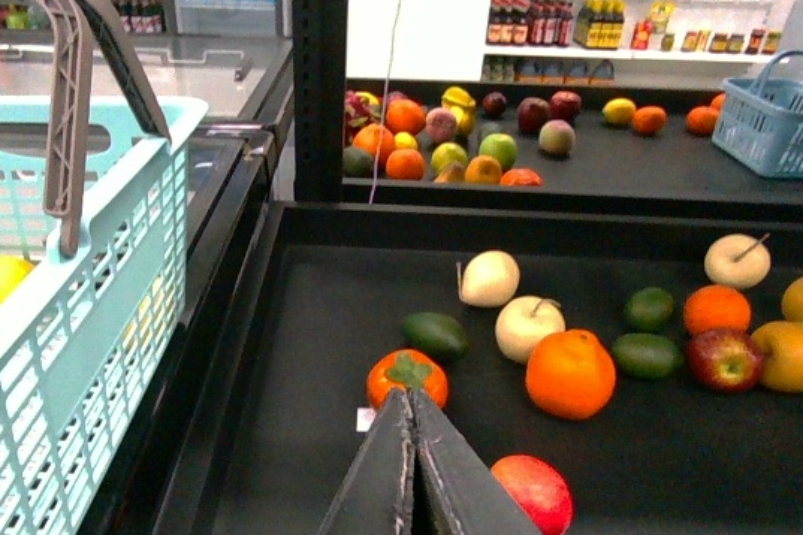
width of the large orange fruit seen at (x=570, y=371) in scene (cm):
9.5
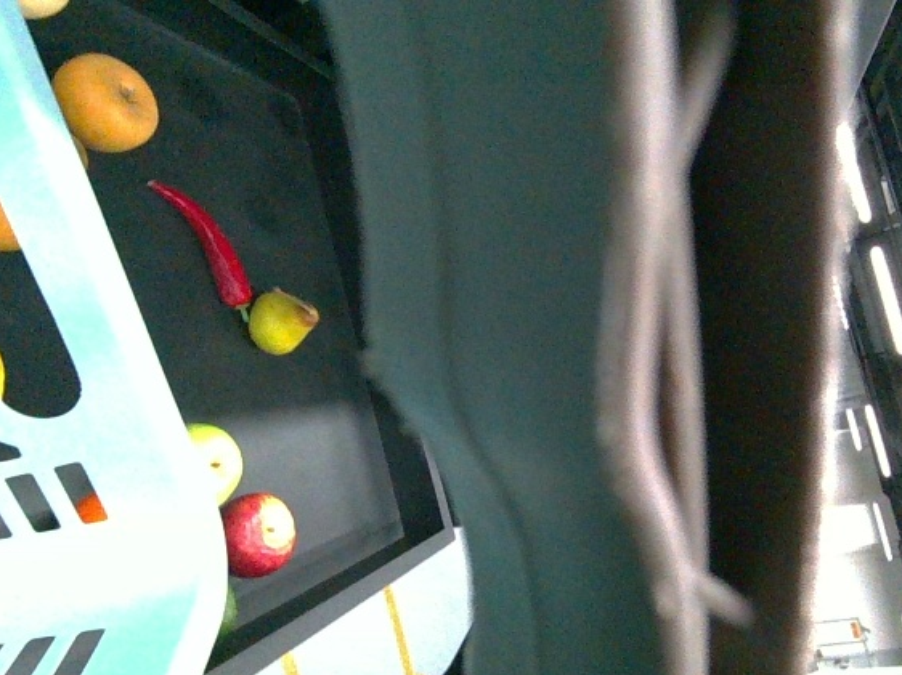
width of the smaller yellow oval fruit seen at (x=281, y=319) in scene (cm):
6.3
